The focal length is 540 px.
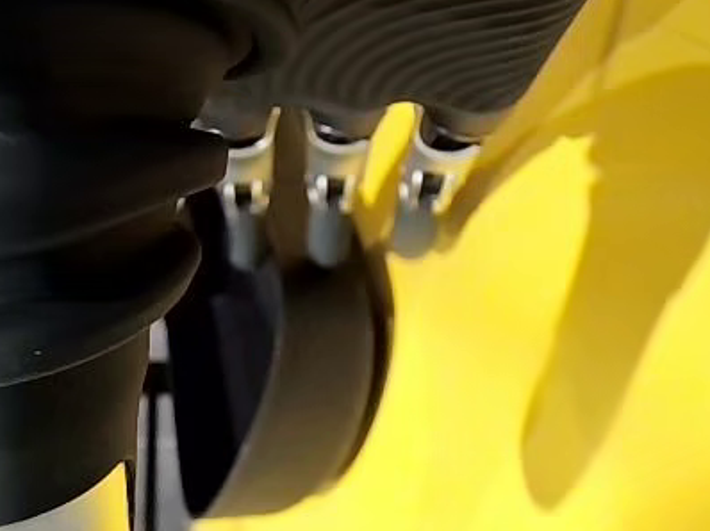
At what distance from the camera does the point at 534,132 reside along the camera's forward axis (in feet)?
0.53

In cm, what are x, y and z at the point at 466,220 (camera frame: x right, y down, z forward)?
(3.5, -1.4, 18.5)

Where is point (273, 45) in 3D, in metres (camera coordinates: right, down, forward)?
(-0.010, -0.028, 0.070)

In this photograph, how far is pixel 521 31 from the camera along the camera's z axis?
0.09 meters

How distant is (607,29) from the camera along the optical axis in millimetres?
142

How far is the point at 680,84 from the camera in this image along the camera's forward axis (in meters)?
0.12

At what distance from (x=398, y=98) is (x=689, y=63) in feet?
0.21

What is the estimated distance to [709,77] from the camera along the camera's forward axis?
4.67 inches

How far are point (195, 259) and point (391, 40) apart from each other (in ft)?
0.14

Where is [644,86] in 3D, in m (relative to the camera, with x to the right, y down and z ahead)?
(0.061, -0.038, 0.131)

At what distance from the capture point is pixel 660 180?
125 millimetres

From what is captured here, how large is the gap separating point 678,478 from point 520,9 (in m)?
0.10

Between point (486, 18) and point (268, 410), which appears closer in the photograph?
point (486, 18)

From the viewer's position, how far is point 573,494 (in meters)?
0.14

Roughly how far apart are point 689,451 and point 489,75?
0.08m

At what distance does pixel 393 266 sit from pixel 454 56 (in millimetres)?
135

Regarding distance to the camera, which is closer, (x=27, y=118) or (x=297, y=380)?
(x=27, y=118)

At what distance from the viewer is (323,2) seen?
0.245 feet

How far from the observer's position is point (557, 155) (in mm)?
152

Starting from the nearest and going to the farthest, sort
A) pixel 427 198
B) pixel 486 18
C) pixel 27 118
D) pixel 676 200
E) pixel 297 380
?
pixel 27 118 < pixel 486 18 < pixel 676 200 < pixel 427 198 < pixel 297 380

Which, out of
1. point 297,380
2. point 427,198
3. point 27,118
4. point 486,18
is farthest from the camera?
point 297,380

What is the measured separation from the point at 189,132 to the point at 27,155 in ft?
0.07
